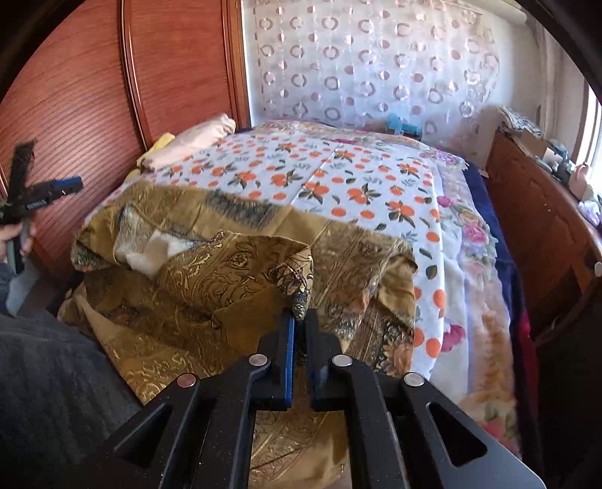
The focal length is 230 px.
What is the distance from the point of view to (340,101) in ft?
5.605

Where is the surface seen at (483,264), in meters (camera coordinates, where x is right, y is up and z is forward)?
(0.550, -0.027, 0.536)

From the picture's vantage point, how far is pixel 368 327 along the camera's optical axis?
18.2 centimetres

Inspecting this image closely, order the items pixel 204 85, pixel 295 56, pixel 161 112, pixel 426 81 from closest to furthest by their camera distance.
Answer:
pixel 161 112 < pixel 204 85 < pixel 426 81 < pixel 295 56

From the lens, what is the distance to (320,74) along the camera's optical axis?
61.97 inches

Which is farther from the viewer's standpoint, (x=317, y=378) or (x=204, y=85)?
(x=204, y=85)

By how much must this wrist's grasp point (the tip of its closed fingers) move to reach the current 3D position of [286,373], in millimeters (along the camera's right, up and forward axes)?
(-6, -4, -57)

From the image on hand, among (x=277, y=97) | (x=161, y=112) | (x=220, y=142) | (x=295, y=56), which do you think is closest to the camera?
(x=220, y=142)

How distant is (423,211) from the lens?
0.978 feet

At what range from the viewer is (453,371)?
34.7cm

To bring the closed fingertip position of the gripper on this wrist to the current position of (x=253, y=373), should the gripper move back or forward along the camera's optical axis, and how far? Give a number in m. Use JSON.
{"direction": "back", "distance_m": 0.060}

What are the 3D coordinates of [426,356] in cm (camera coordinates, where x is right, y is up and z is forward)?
(10.6, -8.4, 16.1)

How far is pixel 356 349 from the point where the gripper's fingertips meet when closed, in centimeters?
7.0

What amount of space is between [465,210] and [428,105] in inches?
51.76

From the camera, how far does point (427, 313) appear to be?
0.191 meters

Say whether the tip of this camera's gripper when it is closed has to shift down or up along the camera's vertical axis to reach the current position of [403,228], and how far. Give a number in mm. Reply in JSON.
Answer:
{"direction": "up", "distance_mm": 70}

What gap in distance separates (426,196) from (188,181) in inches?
16.24

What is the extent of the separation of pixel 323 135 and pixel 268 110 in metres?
1.175

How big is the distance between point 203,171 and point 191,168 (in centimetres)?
4.6

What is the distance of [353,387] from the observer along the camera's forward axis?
2.45 inches

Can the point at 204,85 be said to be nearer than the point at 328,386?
No

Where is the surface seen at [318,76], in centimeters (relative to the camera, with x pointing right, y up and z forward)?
(16.5, 157.7, 159.3)

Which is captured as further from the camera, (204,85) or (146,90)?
(204,85)

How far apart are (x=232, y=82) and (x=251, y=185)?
1.264m

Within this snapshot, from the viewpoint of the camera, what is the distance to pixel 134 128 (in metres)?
0.707

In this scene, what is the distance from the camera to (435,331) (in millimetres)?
177

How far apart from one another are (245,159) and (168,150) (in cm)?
22.7
